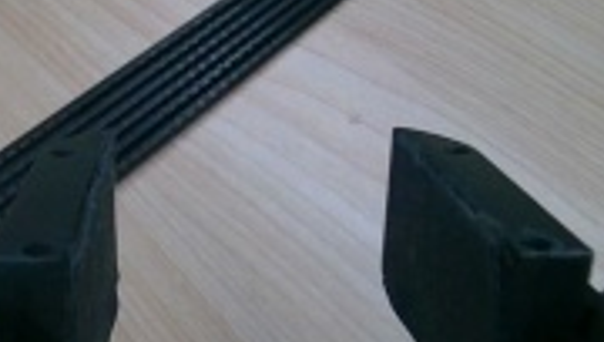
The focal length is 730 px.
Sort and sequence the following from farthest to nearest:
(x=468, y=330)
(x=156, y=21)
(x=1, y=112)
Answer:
(x=156, y=21), (x=1, y=112), (x=468, y=330)

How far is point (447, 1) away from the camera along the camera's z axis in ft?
0.846

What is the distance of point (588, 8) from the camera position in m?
0.260

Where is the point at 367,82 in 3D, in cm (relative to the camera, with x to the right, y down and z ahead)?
(2.0, -2.9, 23.9)

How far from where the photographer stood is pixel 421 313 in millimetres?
93

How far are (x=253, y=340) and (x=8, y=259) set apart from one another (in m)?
0.133

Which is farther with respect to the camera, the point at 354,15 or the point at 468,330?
the point at 354,15

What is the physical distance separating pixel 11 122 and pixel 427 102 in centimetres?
13.2

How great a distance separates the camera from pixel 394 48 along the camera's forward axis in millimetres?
247

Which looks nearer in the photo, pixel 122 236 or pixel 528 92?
pixel 122 236

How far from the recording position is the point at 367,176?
0.727 ft

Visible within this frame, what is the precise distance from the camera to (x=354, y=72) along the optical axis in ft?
0.790

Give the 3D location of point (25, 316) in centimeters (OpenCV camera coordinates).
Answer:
(-2.7, 1.4, 6.8)

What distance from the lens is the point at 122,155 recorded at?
21.8 cm

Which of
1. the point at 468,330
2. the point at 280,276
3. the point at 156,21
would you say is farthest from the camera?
the point at 156,21

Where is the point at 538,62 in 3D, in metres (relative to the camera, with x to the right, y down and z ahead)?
(0.075, -0.035, 0.247)

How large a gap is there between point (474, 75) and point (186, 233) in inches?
4.16

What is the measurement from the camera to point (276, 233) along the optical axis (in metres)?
0.210

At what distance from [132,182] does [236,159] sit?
3.2cm

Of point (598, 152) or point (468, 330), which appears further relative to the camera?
point (598, 152)

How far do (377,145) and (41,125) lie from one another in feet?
0.341

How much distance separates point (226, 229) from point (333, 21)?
0.086 m

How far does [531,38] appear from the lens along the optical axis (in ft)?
0.826
